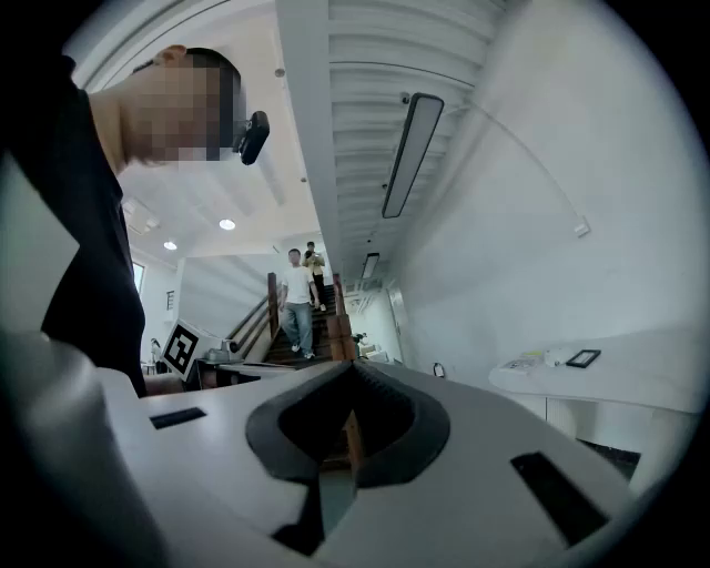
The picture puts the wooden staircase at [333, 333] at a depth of four feet.
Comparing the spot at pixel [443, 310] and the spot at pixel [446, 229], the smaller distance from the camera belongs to the spot at pixel [446, 229].
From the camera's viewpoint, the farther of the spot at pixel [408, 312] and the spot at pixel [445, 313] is the spot at pixel [408, 312].
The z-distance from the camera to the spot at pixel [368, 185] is five feet.
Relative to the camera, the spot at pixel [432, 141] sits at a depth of four feet.
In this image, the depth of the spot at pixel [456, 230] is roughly five feet.
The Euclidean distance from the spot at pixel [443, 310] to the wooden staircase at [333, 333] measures five feet.
